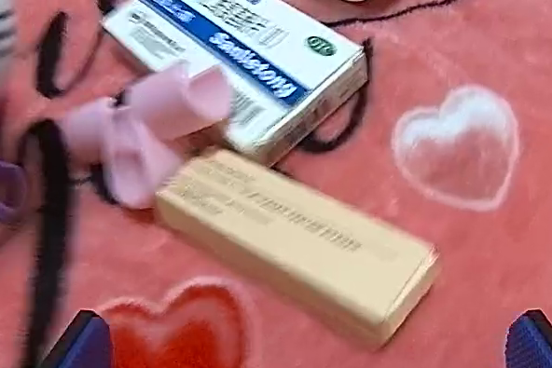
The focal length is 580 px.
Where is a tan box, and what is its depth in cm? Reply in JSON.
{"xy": [352, 269], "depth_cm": 15.5}
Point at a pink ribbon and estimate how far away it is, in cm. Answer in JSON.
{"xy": [130, 135], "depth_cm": 19.4}
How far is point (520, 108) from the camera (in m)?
0.199
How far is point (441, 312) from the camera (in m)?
0.159
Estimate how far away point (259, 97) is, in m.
0.200
